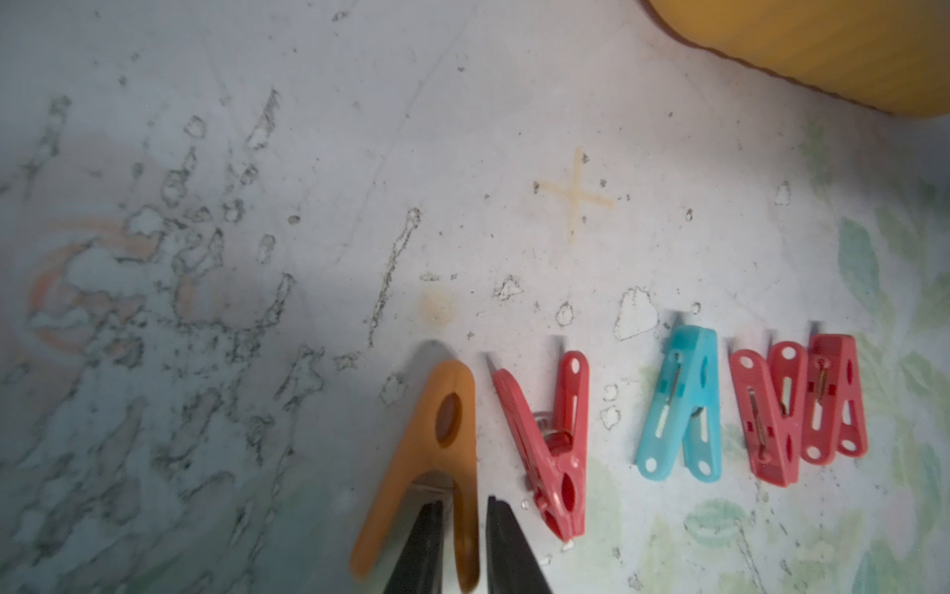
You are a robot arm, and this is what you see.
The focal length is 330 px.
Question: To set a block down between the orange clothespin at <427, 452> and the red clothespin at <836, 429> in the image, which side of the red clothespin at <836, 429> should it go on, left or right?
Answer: Left

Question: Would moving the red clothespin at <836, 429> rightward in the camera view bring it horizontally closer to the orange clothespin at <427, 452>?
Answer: No

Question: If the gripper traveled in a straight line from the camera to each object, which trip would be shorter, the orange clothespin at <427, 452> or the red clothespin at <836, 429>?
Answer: The orange clothespin

